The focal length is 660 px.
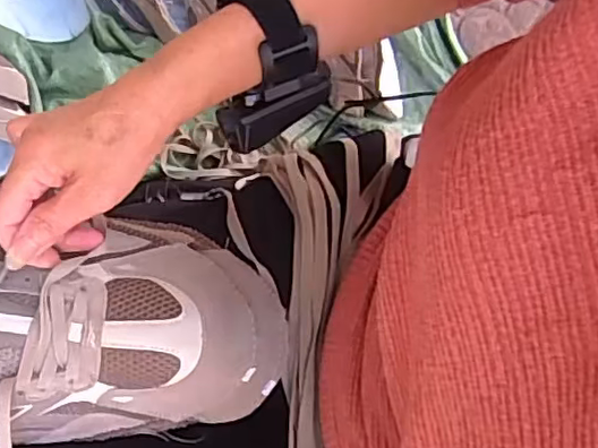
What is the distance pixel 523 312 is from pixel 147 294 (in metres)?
0.204

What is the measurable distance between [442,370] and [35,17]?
673 mm

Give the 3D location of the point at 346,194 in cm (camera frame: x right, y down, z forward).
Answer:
(2.7, -2.1, 45.8)

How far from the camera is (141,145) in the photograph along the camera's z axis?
343mm

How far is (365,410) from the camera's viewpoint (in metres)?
0.395

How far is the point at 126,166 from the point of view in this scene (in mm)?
344

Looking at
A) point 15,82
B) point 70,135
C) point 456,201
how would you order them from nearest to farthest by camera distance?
point 456,201
point 70,135
point 15,82

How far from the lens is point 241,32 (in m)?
0.351

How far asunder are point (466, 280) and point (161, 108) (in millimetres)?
170

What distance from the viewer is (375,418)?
390 mm

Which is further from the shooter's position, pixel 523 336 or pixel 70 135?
pixel 70 135

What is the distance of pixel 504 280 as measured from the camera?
0.830 ft

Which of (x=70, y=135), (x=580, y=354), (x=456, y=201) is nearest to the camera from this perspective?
(x=580, y=354)

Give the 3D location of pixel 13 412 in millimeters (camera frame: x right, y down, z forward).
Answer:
(-163, 109, 360)

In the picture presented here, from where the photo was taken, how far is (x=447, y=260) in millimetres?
271

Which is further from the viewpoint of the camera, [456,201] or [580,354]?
[456,201]

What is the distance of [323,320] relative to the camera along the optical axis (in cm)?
43.4

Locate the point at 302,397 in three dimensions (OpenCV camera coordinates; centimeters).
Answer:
(-0.2, 10.5, 42.5)

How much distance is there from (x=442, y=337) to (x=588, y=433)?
6.5 cm

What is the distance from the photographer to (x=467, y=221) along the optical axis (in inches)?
10.33

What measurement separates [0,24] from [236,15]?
50.4cm

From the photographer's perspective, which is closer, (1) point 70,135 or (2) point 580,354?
(2) point 580,354

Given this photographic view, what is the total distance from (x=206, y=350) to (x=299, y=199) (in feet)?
0.438
